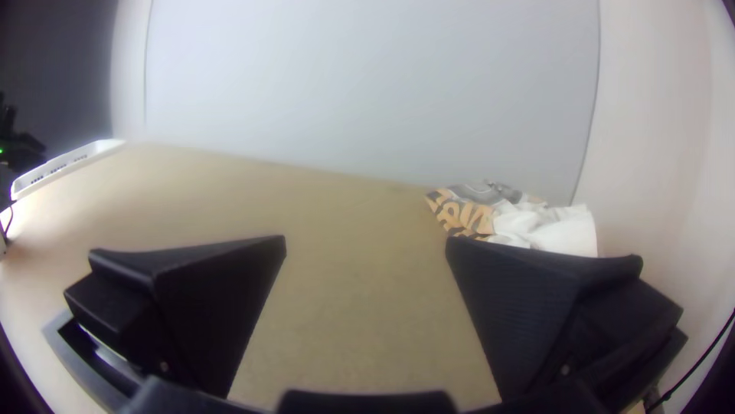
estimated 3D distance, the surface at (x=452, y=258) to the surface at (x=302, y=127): 75 centimeters
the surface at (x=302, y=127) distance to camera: 78 centimeters
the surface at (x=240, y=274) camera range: 7 centimeters
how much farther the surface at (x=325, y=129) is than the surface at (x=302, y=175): 21 centimeters
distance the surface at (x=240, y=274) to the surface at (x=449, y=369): 20 centimeters
